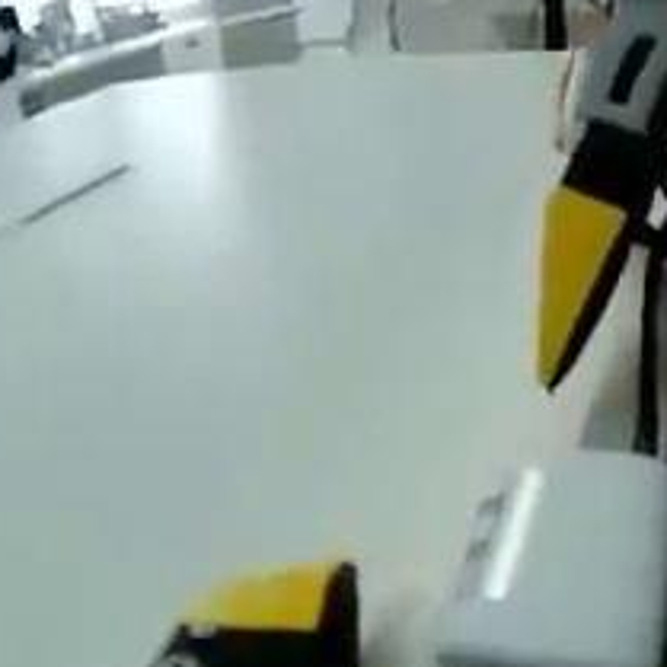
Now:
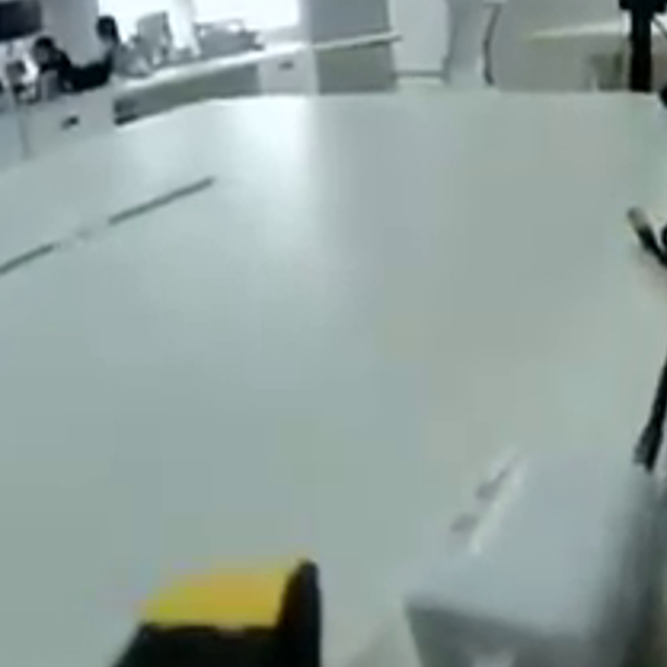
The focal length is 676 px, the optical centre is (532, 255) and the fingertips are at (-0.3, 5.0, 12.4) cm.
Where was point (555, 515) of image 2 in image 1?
[577, 540]
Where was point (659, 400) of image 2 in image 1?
[644, 381]
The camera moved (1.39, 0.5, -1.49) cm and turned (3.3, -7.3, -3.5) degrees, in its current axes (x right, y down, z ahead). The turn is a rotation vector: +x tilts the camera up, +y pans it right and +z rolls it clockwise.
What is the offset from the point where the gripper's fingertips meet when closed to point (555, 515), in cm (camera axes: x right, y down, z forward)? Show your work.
Match in image 1: (577, 540)
Lens distortion: noticeable, but triangulation still works here
Corrected for the turn = (577, 540) rotated by (-3.3, 7.3, 3.5) degrees = (647, 597)
Disparity in x = 647 − 555 = 92 px
Pixels from centre = 647 − 532 = 115 px
Depth = (focal length × move right − pixels from centre × move ahead) / disparity = (676 × 1.39 − 115 × (-1.49)) / 92 = (939.64 − (-171.35)) / 92 = 1110.99 / 92 = 12.1 cm
Right of the camera ≈ 0.4 cm
Down from the camera ≈ 4.9 cm
Offset = (right, down, depth) − fingertips = (0.4, 4.9, 12.1) − (-0.3, 5.0, 12.4) = (0.7, -0.1, -0.3) cm
Would closing now pinch that exact spot? yes
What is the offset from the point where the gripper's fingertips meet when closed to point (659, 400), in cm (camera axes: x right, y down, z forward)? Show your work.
Match in image 1: (644, 381)
Lens distortion: small
Corrected for the turn = (644, 381) rotated by (-3.3, 7.3, 3.5) degrees = (727, 436)
Disparity in x = 727 − 659 = 68 px
Pixels from centre = 727 − 532 = 195 px
Depth = (focal length × move right − pixels from centre × move ahead) / disparity = (676 × 1.39 − 195 × (-1.49)) / 68 = (939.64 − (-290.55)) / 68 = 1230.19 / 68 = 18.1 cm
Right of the camera ≈ 3.5 cm
Down from the camera ≈ 4.0 cm
Offset = (right, down, depth) − fingertips = (3.5, 4.0, 18.1) − (-0.3, 5.0, 12.4) = (3.8, -1.0, 5.7) cm
Would closing now pinch that exact spot? no
